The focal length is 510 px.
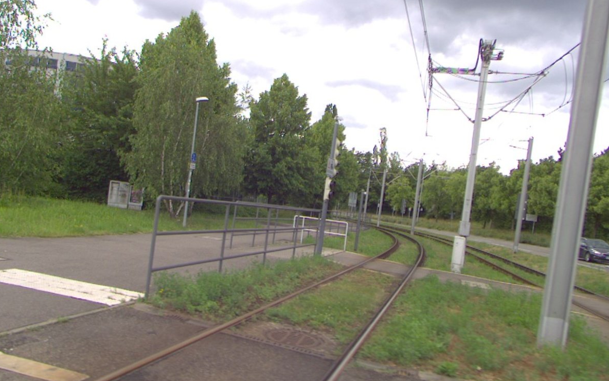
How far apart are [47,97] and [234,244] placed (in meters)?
8.07

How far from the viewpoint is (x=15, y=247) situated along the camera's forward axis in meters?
9.81

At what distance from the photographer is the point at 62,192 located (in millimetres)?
28808

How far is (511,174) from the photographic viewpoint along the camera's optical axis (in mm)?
73575

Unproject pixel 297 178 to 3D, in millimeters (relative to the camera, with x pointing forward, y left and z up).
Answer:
(38201, 598, 818)

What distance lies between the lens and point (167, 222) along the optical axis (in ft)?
64.7

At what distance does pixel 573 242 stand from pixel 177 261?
7370 millimetres

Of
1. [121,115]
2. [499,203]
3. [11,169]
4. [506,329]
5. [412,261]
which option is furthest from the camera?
[499,203]

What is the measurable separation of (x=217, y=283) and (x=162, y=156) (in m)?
15.2

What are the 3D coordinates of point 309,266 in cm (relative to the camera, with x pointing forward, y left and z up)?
(1263, -11, -183)

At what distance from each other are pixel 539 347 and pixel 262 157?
31015 mm

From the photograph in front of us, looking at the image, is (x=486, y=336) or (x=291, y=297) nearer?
(x=486, y=336)

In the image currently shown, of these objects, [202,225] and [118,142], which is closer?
[202,225]

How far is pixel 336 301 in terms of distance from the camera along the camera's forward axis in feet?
28.7

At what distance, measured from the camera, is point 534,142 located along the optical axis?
1285 inches

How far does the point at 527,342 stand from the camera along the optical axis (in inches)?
296

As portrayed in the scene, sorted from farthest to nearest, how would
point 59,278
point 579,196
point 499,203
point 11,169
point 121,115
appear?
point 499,203
point 121,115
point 11,169
point 59,278
point 579,196

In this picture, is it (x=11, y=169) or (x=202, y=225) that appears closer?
(x=11, y=169)

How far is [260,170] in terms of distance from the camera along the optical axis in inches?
1620

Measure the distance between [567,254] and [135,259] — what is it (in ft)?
25.5

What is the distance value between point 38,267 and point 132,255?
8.97ft

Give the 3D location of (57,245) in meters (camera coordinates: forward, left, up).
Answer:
(10.75, 5.43, -1.16)

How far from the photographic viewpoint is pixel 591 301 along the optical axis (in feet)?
45.8
